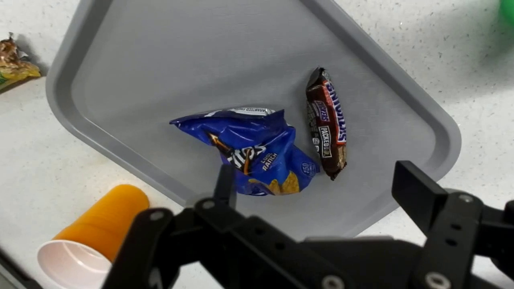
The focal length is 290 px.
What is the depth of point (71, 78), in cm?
33.7
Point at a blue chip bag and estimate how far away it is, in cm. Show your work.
Position in the image: (249, 131)
Edge pixels: (220, 110), (299, 191)
Size in the image = sqrt((299 - 220)**2 + (191 - 110)**2) = 113 px
Actual size ~ 11.7 cm
Depth = focal length * actual size / size in the image = 290 * 11.7 / 113 = 30.0 cm
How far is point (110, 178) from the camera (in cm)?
40.8
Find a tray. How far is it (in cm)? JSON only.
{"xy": [163, 59], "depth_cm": 31.8}
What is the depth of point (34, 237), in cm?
48.3
